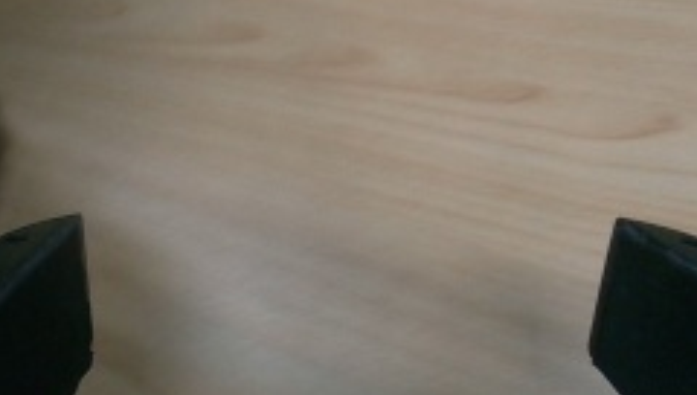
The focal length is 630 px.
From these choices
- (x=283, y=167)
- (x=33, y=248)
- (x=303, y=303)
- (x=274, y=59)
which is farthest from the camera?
(x=274, y=59)

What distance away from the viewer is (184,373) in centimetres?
12.9

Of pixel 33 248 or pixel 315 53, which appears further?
pixel 315 53

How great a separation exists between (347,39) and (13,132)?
102mm

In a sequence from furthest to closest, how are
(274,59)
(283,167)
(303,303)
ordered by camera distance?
(274,59) > (283,167) > (303,303)

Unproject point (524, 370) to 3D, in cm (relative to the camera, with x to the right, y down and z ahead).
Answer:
(3.5, 3.5, 12.9)

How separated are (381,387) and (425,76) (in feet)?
0.301

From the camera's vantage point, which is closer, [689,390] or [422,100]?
[689,390]

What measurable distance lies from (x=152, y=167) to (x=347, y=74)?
0.061 meters

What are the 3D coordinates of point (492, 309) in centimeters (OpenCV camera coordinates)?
(3.0, 2.4, 13.7)

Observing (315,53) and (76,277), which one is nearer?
(76,277)

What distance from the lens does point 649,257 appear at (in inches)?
3.51

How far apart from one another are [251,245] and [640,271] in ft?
0.278

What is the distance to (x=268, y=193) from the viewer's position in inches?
6.20

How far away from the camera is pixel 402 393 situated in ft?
0.413

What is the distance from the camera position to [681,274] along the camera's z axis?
0.274 ft

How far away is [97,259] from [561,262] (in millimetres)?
107

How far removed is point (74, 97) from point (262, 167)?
0.066m

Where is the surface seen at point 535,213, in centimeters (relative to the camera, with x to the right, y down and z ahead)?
(4.3, 0.4, 15.2)

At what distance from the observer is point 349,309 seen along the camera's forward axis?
137mm

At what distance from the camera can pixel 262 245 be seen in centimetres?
14.8

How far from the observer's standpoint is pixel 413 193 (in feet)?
0.513

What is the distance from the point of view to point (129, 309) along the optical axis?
0.452 feet
